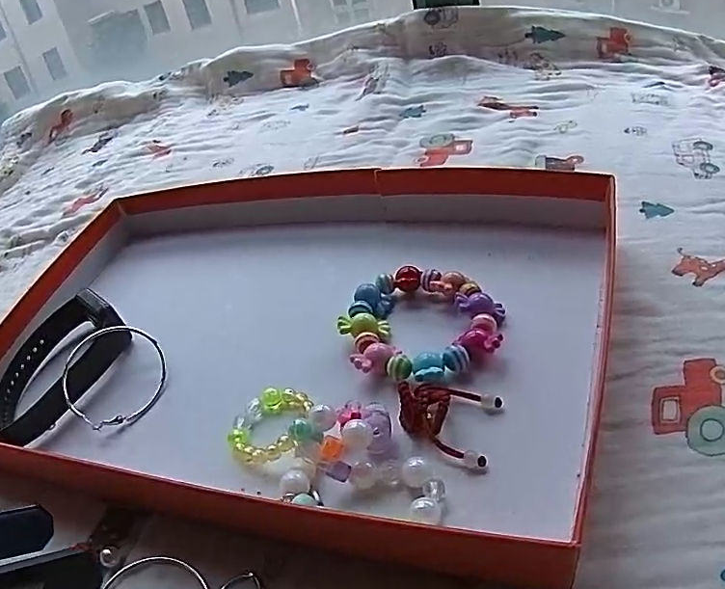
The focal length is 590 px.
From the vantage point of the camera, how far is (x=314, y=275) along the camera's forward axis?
28.8cm

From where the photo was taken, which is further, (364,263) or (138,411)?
(364,263)

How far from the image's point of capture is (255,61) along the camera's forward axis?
0.54 m

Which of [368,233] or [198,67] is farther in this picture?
[198,67]

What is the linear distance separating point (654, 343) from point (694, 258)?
2.64 inches

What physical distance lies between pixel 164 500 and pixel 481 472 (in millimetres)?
106

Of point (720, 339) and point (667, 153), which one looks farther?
point (667, 153)

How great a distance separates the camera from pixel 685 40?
1.448 ft

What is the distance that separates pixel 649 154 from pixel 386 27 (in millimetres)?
267

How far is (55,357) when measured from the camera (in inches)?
11.68

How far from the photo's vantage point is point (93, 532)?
0.653ft

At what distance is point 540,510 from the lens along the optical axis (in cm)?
16.4

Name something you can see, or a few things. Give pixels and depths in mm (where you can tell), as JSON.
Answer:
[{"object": "orange tray", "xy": [458, 537], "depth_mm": 134}, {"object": "yellow-green bead bracelet", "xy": [270, 427]}, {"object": "hoop earring", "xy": [111, 378]}, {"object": "black wristband", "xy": [45, 372]}, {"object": "colourful bead bracelet", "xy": [424, 326]}]

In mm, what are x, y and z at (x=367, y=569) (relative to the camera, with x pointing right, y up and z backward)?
(1, -82, -165)

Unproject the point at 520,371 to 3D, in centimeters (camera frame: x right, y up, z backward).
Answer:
(5.7, -2.7, -21.0)

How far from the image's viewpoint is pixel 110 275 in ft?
1.15

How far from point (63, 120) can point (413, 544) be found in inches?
24.82

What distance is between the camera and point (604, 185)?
25.7cm
